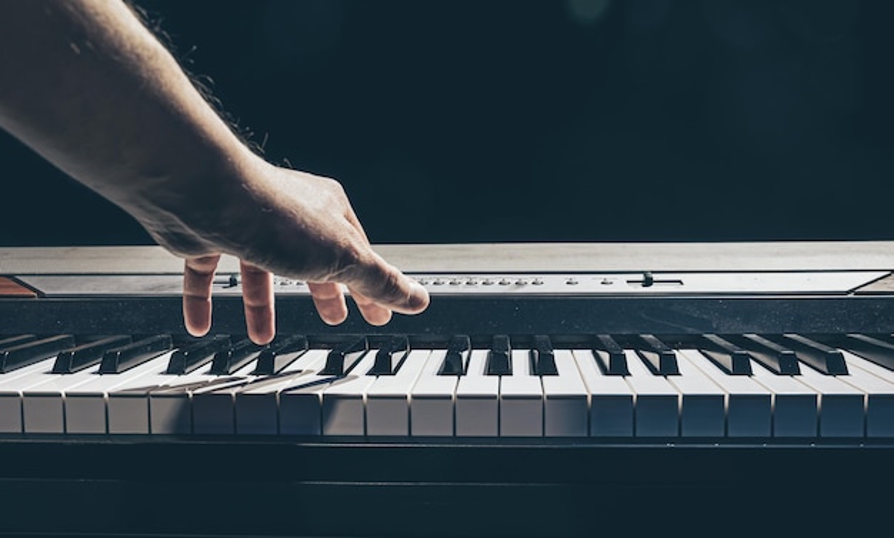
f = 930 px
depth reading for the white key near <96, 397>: 0.490 metres
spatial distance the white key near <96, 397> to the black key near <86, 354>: 0.065 metres
